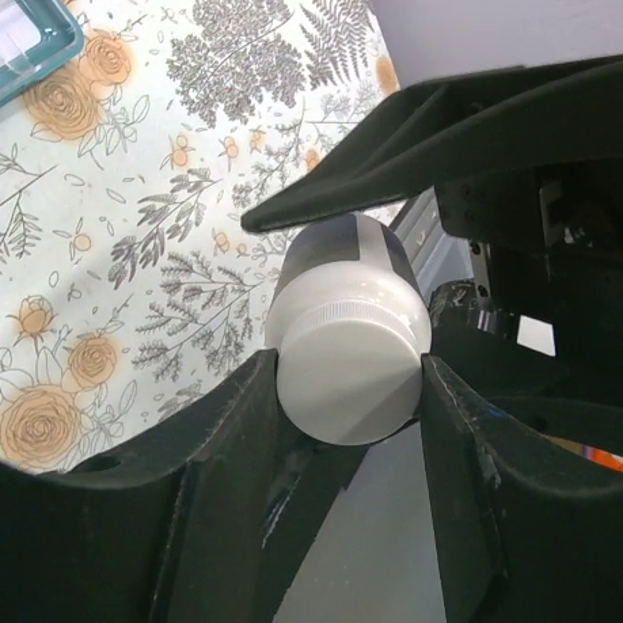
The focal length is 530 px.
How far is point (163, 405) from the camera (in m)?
0.326
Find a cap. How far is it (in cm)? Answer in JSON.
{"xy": [348, 354], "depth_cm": 13.5}
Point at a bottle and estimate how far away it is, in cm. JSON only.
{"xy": [348, 327], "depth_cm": 13.2}
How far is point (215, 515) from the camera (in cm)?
8.1
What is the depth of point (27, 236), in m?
0.264
